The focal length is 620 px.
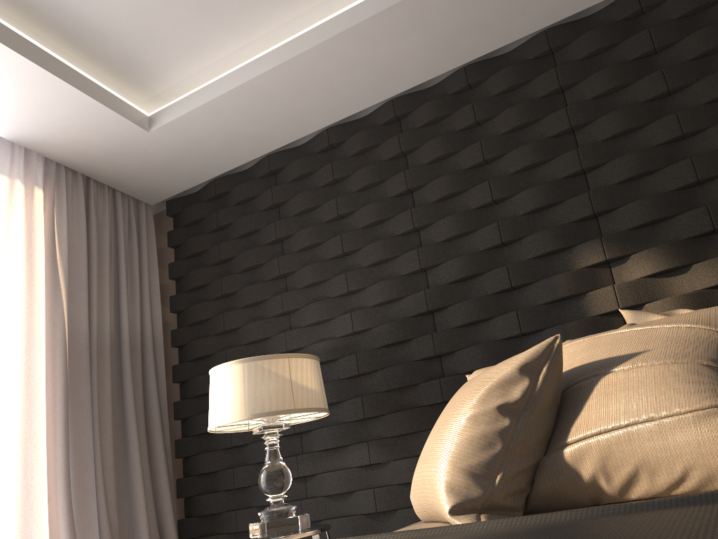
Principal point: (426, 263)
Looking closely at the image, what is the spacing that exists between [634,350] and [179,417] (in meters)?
2.68

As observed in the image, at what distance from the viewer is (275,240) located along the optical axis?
325 centimetres

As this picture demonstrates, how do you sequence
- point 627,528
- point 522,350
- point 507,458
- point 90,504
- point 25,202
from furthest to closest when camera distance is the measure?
1. point 25,202
2. point 90,504
3. point 522,350
4. point 507,458
5. point 627,528

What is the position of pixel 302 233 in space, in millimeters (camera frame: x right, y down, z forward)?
(-636, -153, 3156)

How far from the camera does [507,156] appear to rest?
2.73 meters

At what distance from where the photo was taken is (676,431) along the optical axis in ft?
3.99

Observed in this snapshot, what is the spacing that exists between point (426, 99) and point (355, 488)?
72.8 inches

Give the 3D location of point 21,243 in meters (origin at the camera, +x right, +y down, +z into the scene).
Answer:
(-1.88, -0.09, 2.86)

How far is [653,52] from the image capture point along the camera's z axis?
2.53 meters

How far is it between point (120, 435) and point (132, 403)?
6.5 inches

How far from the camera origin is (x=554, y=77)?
268 centimetres

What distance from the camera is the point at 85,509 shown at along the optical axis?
2722 mm

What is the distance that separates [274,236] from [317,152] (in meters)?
0.50

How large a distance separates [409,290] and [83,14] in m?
1.76

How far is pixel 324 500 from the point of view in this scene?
9.21 ft

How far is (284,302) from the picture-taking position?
312cm

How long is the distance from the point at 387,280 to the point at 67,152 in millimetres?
1734

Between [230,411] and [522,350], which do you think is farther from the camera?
[522,350]

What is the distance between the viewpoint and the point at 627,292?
7.74 feet

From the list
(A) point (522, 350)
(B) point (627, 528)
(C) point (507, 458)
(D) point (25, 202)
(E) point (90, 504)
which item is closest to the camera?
(B) point (627, 528)

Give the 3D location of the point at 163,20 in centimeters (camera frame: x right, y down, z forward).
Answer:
(-110, -102, 259)

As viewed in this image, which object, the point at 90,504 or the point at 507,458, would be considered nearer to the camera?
the point at 507,458

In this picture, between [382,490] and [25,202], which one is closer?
[382,490]
